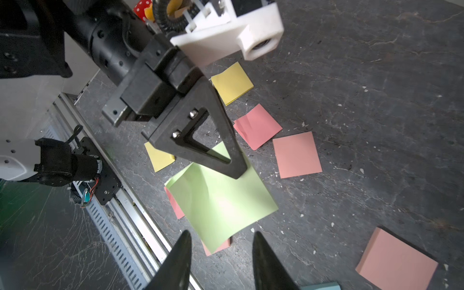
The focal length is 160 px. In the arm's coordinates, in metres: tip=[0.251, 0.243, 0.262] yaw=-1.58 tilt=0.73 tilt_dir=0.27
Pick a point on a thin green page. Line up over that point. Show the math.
Thin green page: at (221, 202)
Going straight down, the gripper lands at: (239, 219)
Gap right in the picture ≈ -0.015 m
Gap up in the picture ≈ 0.014 m
Picture right, in the arm's axes = (cos(yaw), sin(yaw)) = (cos(-1.58), sin(-1.58)) = (-0.009, -1.000)
Picture up, in the arm's axes = (-sin(yaw), cos(yaw)) = (1.000, -0.009)
Move = gap right × picture right + gap up × picture up = -0.015 × (-0.009, -1.000) + 0.014 × (1.000, -0.009) = (0.014, 0.015) m
Target = tip + move = (0.251, 0.243) + (0.014, 0.015) = (0.265, 0.258) m
Length of the move = √(0.014² + 0.015²) = 0.021 m
Lined up already (within 0.02 m)? 0.021 ≥ 0.02, so no
